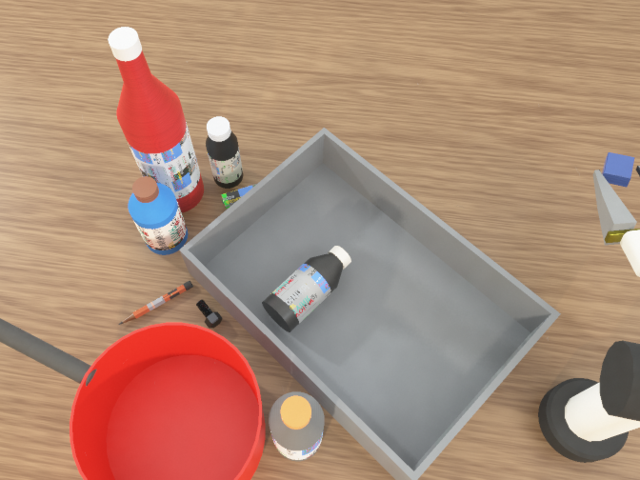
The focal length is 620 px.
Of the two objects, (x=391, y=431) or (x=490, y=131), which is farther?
(x=490, y=131)

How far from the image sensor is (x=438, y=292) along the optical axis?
818mm

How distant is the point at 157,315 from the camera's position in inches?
31.38

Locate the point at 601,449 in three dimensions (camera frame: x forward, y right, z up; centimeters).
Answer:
(70.6, 31.3, -23.3)

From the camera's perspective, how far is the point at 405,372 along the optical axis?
77.0 cm

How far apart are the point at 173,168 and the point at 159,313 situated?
19.2cm

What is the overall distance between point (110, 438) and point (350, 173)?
18.22 inches

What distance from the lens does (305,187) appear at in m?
0.885

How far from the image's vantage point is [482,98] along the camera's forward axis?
964mm

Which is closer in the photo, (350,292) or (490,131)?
(350,292)

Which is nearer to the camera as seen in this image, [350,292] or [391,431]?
[391,431]

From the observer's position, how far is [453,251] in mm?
800

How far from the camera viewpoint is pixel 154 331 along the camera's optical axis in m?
0.684

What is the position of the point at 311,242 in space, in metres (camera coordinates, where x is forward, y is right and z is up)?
(0.846, -0.011, -0.003)

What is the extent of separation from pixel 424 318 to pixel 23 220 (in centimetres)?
57.3

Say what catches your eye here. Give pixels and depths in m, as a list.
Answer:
- pot (151, 401): 0.744 m
- block (618, 169): 0.761 m
- bolt (209, 314): 0.785 m
- bottle (306, 289): 0.761 m

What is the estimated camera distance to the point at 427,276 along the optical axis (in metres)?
0.828

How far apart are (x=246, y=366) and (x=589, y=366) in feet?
1.410
